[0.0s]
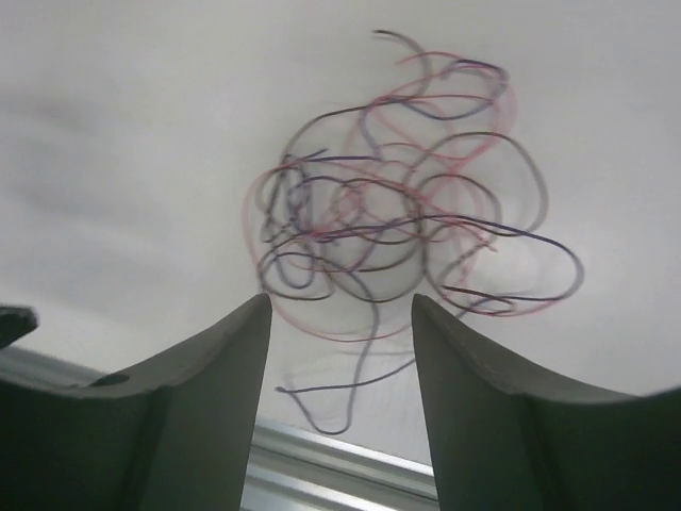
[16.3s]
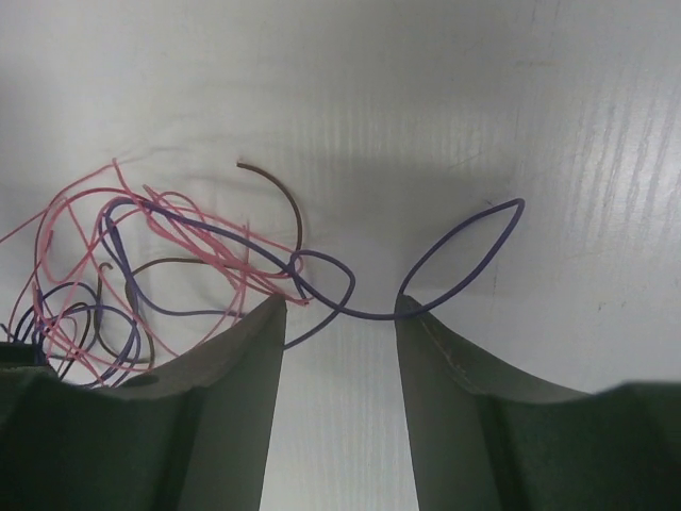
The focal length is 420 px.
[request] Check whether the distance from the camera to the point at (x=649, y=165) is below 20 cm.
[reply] Yes
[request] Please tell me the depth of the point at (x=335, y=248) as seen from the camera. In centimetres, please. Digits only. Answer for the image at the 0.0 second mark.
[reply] 30
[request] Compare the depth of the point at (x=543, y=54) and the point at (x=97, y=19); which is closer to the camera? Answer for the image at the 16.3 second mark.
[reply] point at (x=543, y=54)
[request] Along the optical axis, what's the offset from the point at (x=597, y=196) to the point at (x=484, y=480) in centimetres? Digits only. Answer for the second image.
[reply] -7
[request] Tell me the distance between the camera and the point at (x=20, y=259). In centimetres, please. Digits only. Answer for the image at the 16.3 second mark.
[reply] 25
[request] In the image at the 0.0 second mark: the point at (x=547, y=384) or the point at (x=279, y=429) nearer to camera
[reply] point at (x=547, y=384)
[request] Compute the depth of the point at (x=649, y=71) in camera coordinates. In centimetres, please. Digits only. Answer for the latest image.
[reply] 12
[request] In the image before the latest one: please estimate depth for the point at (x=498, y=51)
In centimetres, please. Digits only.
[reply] 27
